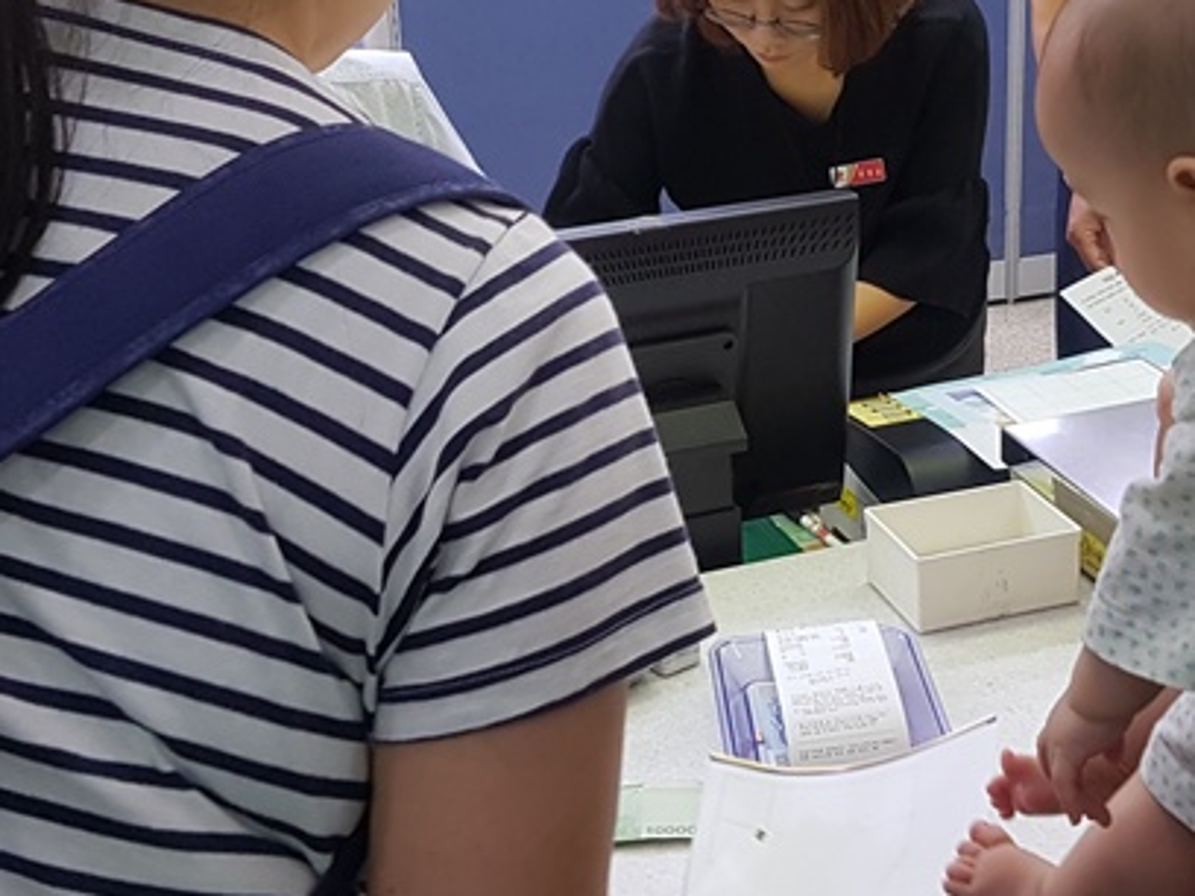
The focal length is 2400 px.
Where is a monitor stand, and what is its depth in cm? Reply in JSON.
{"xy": [704, 472], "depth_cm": 173.4}
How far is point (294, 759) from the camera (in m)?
0.90
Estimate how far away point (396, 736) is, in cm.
89.9
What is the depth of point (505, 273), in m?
0.90
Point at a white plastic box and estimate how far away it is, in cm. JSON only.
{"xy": [970, 554], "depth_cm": 159.4}
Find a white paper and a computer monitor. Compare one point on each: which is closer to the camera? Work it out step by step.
White paper: at (836, 856), depth ≈ 132.9 cm
Computer monitor: at (739, 349), depth ≈ 173.1 cm
Depths: 132.9 < 173.1
Closer to the camera: white paper
